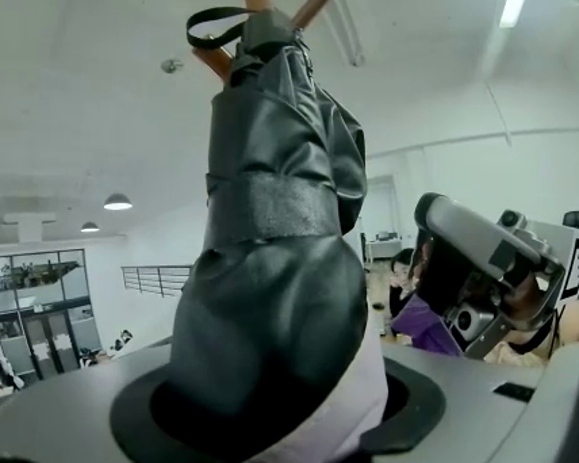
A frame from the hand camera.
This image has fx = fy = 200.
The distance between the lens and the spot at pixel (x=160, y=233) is 4.3 m.
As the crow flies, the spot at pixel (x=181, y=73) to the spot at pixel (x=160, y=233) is 3.5 m.
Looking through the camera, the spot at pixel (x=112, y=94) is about 1.9 m away.
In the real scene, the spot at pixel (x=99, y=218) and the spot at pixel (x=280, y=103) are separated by 7.1 m, point to point.
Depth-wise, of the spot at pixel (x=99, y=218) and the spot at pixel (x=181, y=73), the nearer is the spot at pixel (x=181, y=73).
